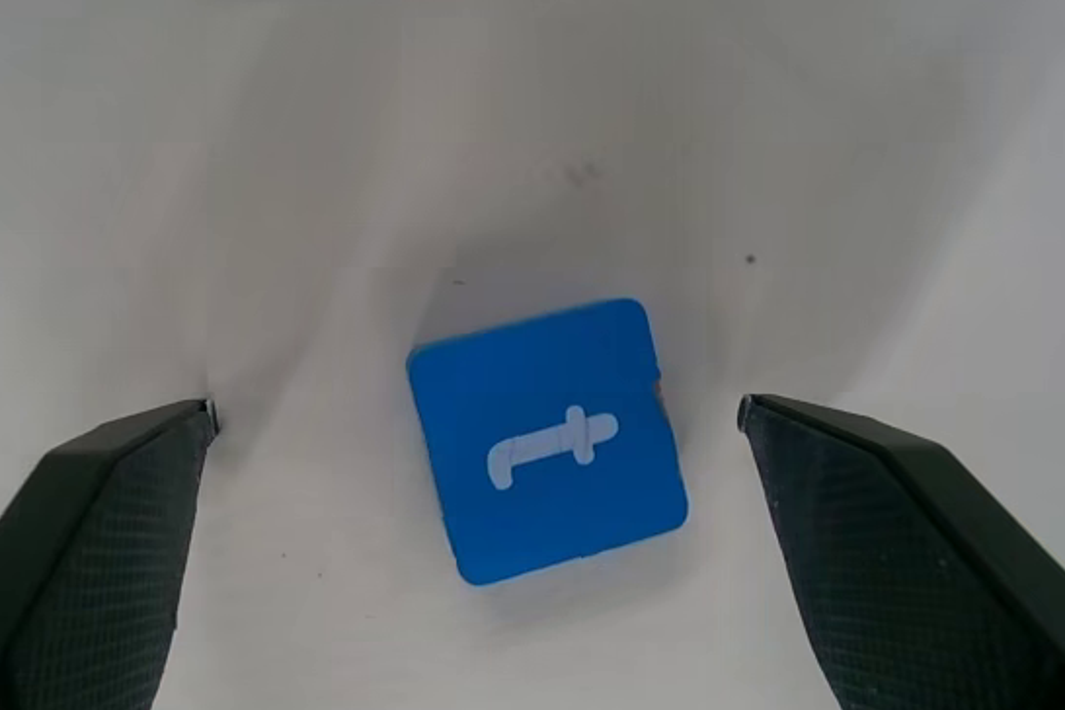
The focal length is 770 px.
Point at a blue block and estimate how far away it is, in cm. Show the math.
Pixel: (545, 424)
Endpoints: (522, 323), (578, 556)
Size in the image = sqrt((578 - 522)^2 + (556 - 323)^2) = 240 px
Real size: about 3.1 cm
Depth = focal length * real size / size in the image = 770 * 3.1 / 240 = 9.9 cm
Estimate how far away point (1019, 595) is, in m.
0.059
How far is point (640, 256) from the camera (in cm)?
11.6
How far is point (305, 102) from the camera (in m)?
0.111
